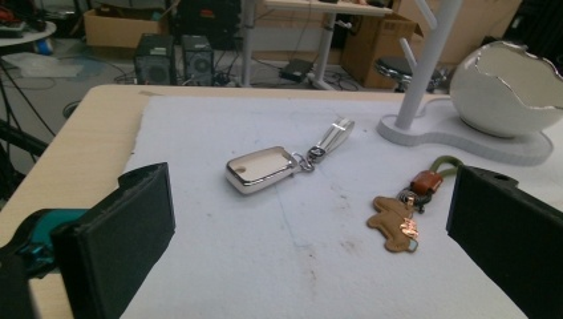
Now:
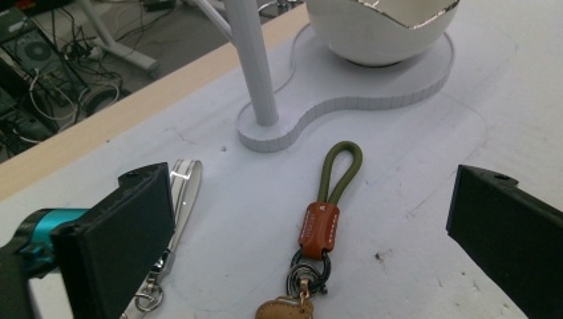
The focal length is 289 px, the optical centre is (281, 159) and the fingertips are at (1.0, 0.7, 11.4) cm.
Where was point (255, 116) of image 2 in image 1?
[395, 121]
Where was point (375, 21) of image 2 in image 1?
[502, 96]
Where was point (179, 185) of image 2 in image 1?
[337, 131]
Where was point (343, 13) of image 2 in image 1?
[479, 88]
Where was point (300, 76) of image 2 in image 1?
[429, 118]
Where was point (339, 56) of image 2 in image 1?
[460, 121]
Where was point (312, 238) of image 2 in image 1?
[422, 182]
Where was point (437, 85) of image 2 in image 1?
[533, 160]
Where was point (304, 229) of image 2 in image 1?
[417, 177]
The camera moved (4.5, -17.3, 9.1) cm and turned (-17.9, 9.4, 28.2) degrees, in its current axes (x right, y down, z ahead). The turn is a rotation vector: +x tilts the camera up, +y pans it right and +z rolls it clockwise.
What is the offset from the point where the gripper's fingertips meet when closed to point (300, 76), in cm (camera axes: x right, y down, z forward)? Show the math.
Match in image 1: (429, 118)
Lens distortion: small
Corrected for the turn = (429, 118) rotated by (17.9, -9.4, -28.2) degrees = (329, -34)
Parallax in y = -34 − 76 = -110 px
Pixels from centre = -34 − 159 = -193 px
Depth = (focal length × move down − pixels from centre × move ahead) / parallax = (289 × (-17.3) − (-193) × 9.1) / (-110) = (-4999.7 − (-1756.3)) / (-110) = -3243.4 / (-110) = 29.5 cm
Right of the camera = (x − centre x) × depth / focal length = (300 − 281) × 29.5 / 289 = 1.9 cm
Down from the camera = (y − centre y) × depth / focal length = (76 − 159) × 29.5 / 289 = -8.5 cm
From the fingertips = (right, down, depth) − fingertips = (1.9, -8.5, 29.5) − (1.0, 0.7, 11.4) = (0.9, -9.2, 18.1) cm
Between the fingers? no
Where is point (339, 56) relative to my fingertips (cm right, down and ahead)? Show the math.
Match in image 1: (460, 121)
Lens distortion: small
Corrected for the turn = (460, 121) rotated by (17.9, -9.4, -28.2) degrees = (358, -45)
Parallax in y = -45 − 56 = -101 px
Pixels from centre = -45 − 159 = -204 px
Depth = (focal length × move down − pixels from centre × move ahead) / parallax = (289 × (-17.3) − (-204) × 9.1) / (-101) = (-4999.7 − (-1856.4)) / (-101) = -3143.3 / (-101) = 31.1 cm
Right of the camera = (x − centre x) × depth / focal length = (339 − 281) × 31.1 / 289 = 6.2 cm
Down from the camera = (y − centre y) × depth / focal length = (56 − 159) × 31.1 / 289 = -11.1 cm
From the fingertips = (right, down, depth) − fingertips = (6.2, -11.1, 31.1) − (1.0, 0.7, 11.4) = (5.2, -11.8, 19.7) cm
Between the fingers? no
